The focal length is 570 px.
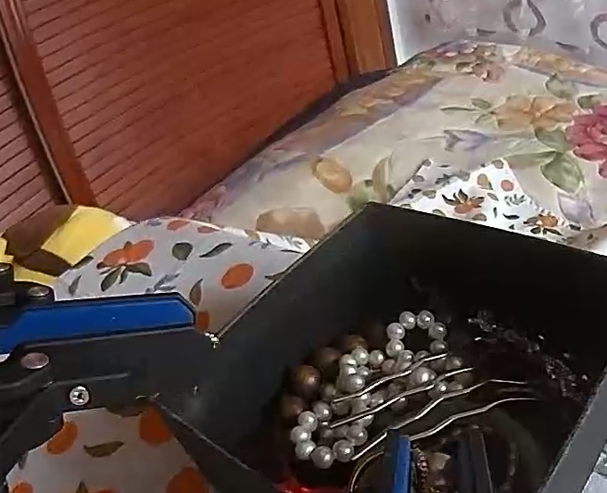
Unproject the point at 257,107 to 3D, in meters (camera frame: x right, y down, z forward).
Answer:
(-0.103, -0.286, 1.167)

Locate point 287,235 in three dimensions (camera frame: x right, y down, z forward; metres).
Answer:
(-0.022, -0.015, 0.796)

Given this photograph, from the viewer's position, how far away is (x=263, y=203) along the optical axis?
84.2 cm

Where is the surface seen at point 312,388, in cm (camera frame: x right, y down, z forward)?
(0.3, 5.6, 22.2)

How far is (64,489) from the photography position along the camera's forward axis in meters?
0.24

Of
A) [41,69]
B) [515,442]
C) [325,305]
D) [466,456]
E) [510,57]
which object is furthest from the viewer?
[510,57]

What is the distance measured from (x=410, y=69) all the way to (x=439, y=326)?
1149 mm

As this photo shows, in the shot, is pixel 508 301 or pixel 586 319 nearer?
pixel 586 319

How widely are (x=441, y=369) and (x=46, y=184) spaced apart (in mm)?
857

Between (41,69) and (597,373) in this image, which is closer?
(597,373)

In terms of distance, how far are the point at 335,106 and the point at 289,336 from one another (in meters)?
0.97

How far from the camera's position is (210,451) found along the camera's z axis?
0.549 ft

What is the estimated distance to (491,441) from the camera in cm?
17.1

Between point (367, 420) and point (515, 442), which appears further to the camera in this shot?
point (367, 420)

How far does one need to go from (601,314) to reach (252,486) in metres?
0.13

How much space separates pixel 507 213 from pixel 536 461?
655mm

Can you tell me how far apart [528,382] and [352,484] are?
0.239ft

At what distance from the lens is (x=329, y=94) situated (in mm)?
1281

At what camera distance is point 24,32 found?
765 millimetres

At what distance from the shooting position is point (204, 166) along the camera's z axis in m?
1.10

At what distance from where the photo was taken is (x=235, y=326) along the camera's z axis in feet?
0.68

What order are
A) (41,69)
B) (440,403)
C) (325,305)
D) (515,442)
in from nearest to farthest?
(515,442) < (440,403) < (325,305) < (41,69)

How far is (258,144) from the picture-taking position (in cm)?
118.8
